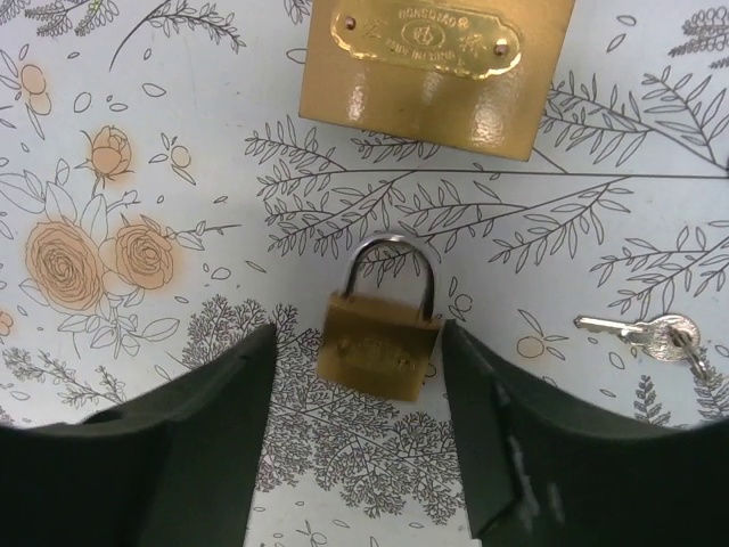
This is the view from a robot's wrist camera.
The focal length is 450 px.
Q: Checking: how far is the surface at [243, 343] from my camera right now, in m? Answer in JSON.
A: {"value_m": 0.126}
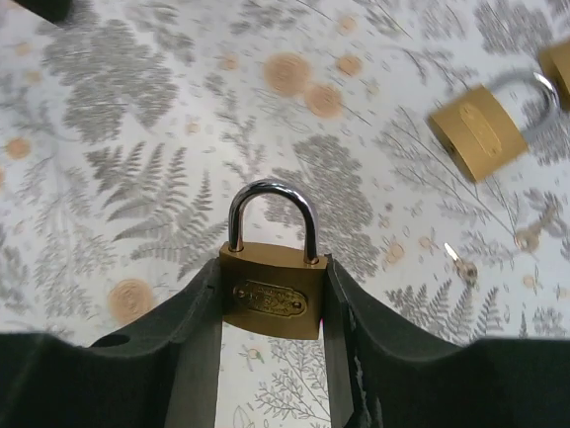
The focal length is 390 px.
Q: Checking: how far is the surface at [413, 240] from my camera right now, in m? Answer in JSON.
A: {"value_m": 0.321}
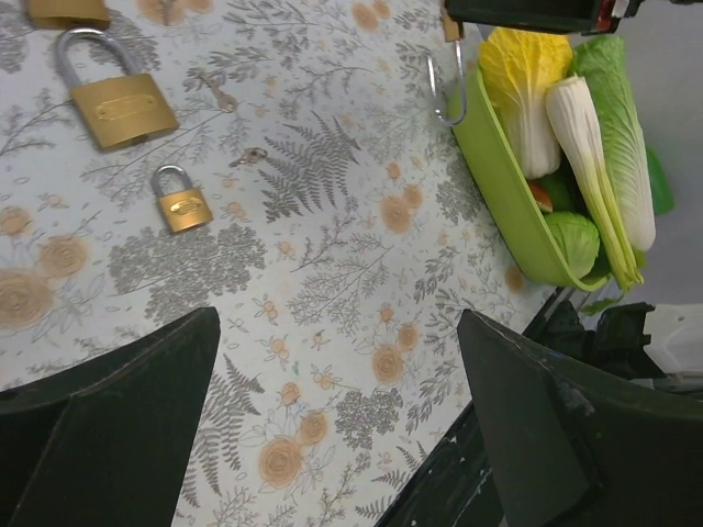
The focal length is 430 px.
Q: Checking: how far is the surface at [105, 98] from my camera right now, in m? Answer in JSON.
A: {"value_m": 0.335}
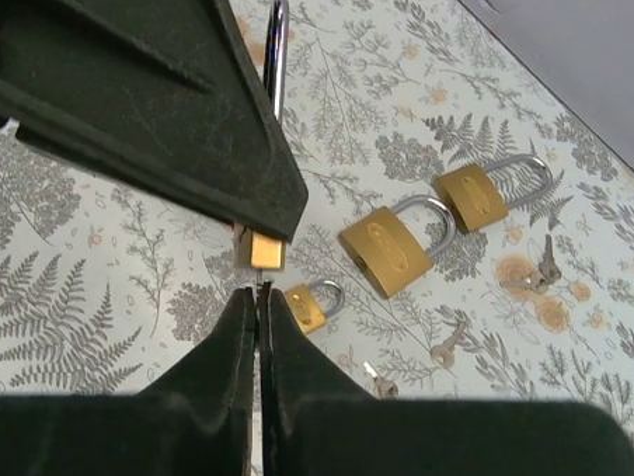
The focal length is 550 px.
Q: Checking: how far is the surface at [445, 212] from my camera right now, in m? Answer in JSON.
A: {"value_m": 0.496}
